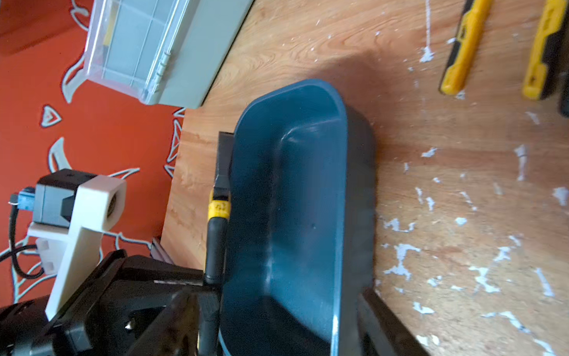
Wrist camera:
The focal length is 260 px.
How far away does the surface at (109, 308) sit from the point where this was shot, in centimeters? 18.4 cm
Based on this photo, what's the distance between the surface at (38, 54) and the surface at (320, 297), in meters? 0.663 m
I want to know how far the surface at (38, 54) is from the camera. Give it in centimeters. 48.3 cm
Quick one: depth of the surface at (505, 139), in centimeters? 17.3 cm
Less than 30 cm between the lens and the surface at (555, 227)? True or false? true
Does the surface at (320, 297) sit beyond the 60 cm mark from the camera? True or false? false
